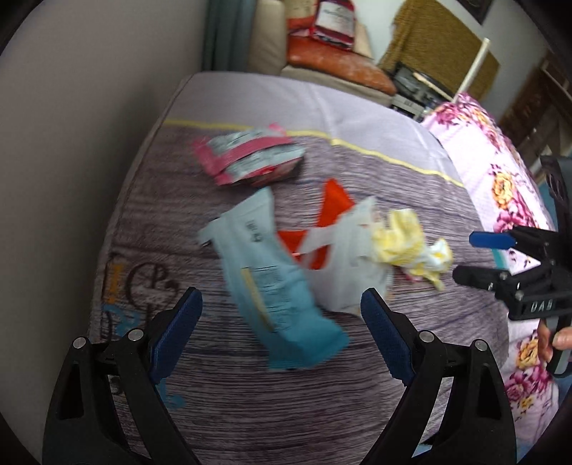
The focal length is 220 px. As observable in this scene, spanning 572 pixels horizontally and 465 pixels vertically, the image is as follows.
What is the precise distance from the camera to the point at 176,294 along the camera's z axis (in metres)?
0.152

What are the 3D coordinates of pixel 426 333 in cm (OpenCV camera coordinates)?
(5.8, 4.0, 6.6)

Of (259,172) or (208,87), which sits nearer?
(259,172)

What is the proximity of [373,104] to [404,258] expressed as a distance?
0.402 meters

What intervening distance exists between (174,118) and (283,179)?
0.581 feet

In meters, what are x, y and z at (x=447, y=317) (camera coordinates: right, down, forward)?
(0.200, 0.101, 0.192)

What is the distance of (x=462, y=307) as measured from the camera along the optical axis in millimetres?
204

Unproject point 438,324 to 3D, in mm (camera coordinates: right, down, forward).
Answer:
(180, 104, 186)

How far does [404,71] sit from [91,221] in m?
2.097

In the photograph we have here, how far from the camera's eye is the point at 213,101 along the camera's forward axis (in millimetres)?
276

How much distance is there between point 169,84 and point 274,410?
2.278 ft

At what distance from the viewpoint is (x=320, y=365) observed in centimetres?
14.9

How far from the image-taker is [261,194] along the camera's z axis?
0.173 m

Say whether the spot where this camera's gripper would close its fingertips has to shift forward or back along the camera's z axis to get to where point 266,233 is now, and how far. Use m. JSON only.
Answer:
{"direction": "forward", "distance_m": 0.025}

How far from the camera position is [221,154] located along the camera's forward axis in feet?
0.599

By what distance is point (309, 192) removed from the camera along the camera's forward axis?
0.734 feet

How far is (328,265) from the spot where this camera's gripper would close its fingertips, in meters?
0.037

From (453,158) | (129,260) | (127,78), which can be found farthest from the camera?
(453,158)

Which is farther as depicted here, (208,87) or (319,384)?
(208,87)

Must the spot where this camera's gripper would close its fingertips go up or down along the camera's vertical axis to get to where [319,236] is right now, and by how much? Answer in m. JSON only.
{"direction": "up", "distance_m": 0.032}

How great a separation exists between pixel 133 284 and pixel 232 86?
33.4 cm

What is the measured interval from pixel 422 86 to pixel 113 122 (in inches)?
73.04

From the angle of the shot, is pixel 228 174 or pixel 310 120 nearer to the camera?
pixel 228 174

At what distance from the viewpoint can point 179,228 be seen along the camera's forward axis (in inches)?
6.99

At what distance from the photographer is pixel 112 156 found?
0.271 meters

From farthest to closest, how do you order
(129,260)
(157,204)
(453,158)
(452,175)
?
(453,158) > (452,175) > (157,204) > (129,260)

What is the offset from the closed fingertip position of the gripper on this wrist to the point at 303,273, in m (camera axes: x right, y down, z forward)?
(0.016, -0.008, 0.011)
